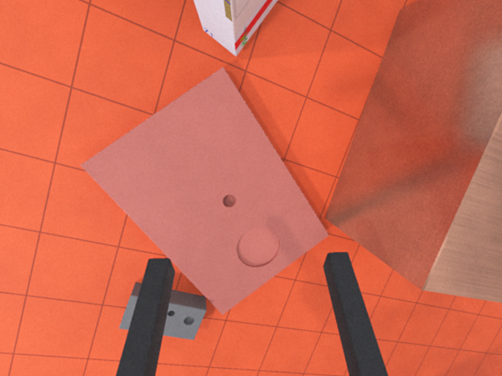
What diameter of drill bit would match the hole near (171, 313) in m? 0.006 m.
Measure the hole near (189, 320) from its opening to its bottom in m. 0.004 m.
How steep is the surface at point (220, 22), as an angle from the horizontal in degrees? 90°.
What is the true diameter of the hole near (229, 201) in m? 0.011 m.
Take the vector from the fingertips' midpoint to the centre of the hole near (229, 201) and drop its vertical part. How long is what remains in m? 0.010 m.
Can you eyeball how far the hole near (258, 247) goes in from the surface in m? 0.003 m.
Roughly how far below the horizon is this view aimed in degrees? 71°.
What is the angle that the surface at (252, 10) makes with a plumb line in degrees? 15°.
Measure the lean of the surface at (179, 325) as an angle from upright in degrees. 89°.
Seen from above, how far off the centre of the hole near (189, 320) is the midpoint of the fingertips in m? 0.116 m.
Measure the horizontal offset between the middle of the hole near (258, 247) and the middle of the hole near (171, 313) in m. 0.092 m.
